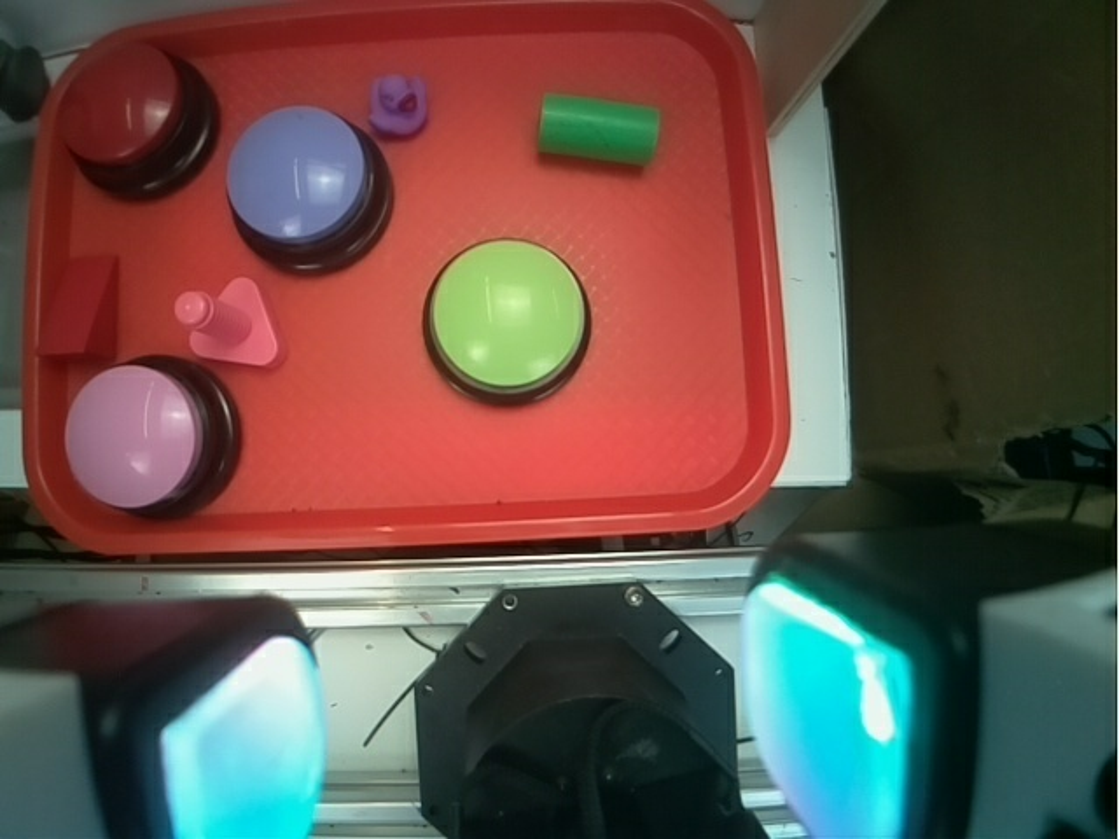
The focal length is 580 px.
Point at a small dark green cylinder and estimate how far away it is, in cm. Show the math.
Location: (597, 130)
Endpoints: (541, 122), (657, 138)
Apparent size = sqrt((657 - 541)^2 + (138 - 122)^2) = 117 px
Real size ≈ 6.0 cm
Distance = focal length * real size / apparent size = 580 * 6.0 / 117 = 29.7 cm
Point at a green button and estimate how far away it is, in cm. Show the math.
Location: (504, 317)
Endpoints: (501, 402), (513, 240)
Apparent size = sqrt((513 - 501)^2 + (402 - 240)^2) = 162 px
Real size ≈ 7.9 cm
Distance = focal length * real size / apparent size = 580 * 7.9 / 162 = 28.3 cm
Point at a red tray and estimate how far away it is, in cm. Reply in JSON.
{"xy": [525, 490], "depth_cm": 29.7}
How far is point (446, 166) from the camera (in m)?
0.306
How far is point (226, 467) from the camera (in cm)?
29.1
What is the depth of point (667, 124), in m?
0.310
